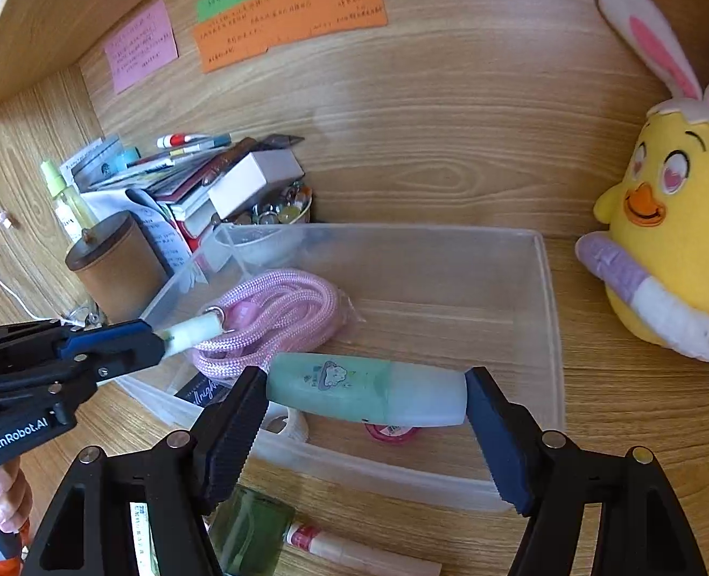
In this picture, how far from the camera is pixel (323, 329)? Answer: Roughly 236 millimeters from the viewpoint.
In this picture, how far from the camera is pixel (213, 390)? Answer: Roughly 210 millimeters from the viewpoint.
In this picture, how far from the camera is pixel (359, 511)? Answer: Roughly 158 millimeters from the viewpoint.
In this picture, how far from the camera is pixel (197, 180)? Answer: Roughly 292 millimeters from the viewpoint.
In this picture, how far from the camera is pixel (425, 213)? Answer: Roughly 328 millimeters from the viewpoint.
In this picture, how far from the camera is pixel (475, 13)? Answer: Roughly 182 millimeters from the viewpoint.
